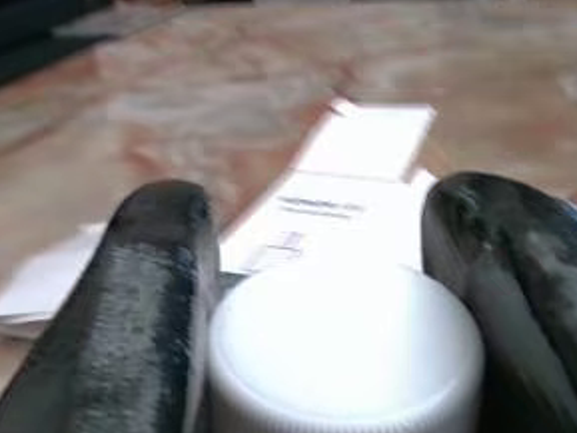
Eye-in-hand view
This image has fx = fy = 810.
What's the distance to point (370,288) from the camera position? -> 8.2 cm
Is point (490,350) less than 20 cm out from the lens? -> yep
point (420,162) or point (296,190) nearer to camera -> point (296,190)
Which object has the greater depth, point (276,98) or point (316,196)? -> point (276,98)
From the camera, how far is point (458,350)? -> 7.4 cm
